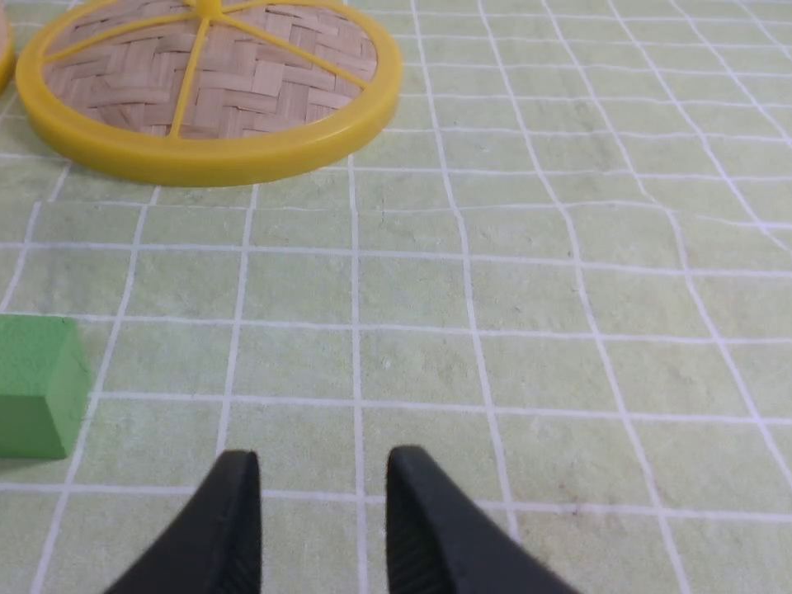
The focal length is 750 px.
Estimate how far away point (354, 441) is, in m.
0.262
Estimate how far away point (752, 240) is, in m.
0.345
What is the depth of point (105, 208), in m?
0.346
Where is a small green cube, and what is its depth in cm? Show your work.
Position in the image: (16, 382)
Endpoints: (12, 457), (17, 315)
Size in the image = √((17 - 12)² + (457 - 315)²) = 142 px
Physical size ≈ 4.8 cm
Depth = focal length · physical size / size in the image = 750 · 4.8 / 142 = 25.4 cm
